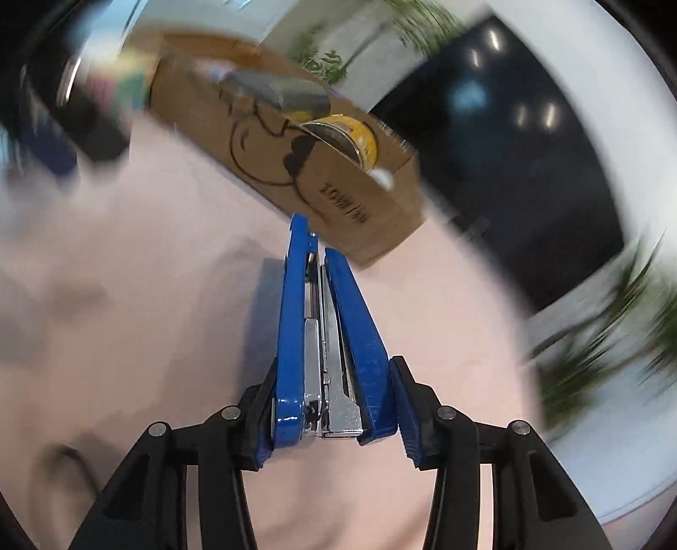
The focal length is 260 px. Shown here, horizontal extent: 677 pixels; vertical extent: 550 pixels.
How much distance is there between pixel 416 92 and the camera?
0.634 m

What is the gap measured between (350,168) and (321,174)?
1.11 inches

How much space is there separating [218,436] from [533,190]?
902 millimetres

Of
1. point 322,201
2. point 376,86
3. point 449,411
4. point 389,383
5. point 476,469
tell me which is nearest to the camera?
point 476,469

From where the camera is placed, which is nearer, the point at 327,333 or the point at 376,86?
the point at 327,333

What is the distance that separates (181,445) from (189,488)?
6.6 centimetres

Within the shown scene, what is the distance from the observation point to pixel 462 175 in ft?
2.246

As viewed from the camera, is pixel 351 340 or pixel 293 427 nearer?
pixel 293 427

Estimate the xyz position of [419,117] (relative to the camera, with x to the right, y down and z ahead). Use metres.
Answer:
(0.244, -0.488, 0.665)

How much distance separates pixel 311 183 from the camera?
23.9 cm

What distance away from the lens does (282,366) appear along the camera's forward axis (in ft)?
0.298

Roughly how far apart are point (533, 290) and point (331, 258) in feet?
2.880

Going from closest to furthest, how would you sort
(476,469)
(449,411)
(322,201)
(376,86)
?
(476,469) < (449,411) < (322,201) < (376,86)

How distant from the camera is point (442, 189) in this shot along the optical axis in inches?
28.47

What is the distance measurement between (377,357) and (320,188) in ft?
0.598

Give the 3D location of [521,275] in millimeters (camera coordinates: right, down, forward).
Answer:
(612, -7, 717)

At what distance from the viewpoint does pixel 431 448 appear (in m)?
0.059

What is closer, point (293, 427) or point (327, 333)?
point (293, 427)

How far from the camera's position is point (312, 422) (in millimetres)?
88

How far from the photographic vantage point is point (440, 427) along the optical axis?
65mm

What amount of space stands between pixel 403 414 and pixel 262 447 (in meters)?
0.049

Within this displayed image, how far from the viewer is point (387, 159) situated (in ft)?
1.732

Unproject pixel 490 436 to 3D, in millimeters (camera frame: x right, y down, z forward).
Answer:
(48, 51, 60)
